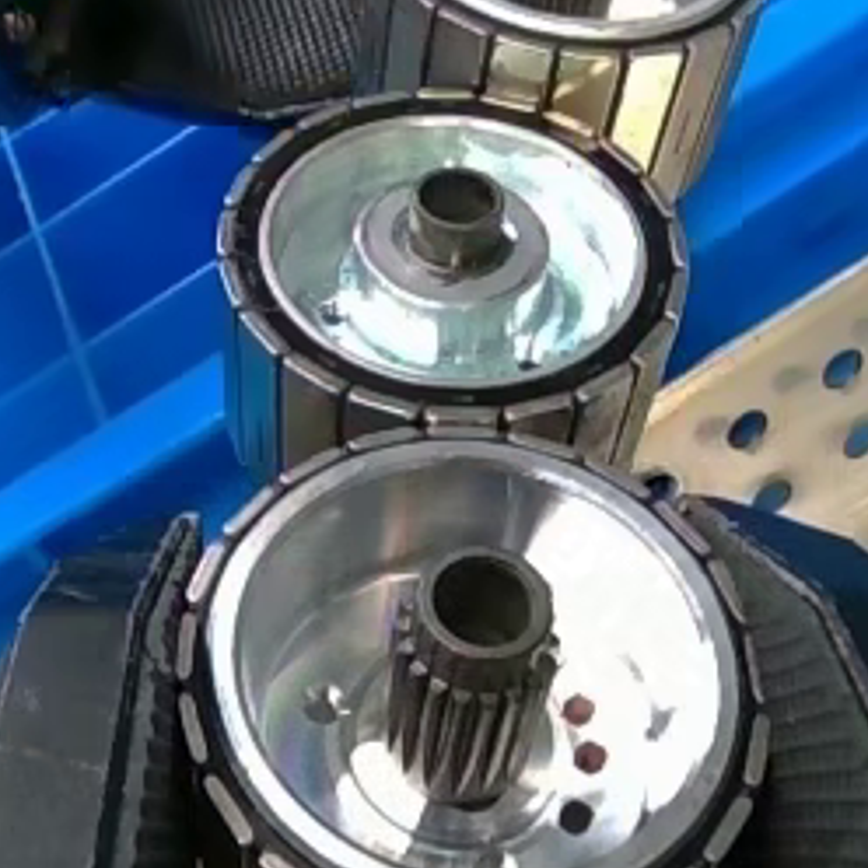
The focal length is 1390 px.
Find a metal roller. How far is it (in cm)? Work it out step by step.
Position in the image: (439, 264)
Edge pixels: (230, 290), (684, 272)
Size in the image = √((684 - 230)² + (290 - 272)²) = 454 px
Physical size ≈ 3.5 cm
Distance = focal length · physical size / size in the image = 1390 · 3.5 / 454 = 10.7 cm
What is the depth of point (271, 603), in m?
0.085
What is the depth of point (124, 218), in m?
0.288
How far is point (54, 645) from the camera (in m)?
0.083
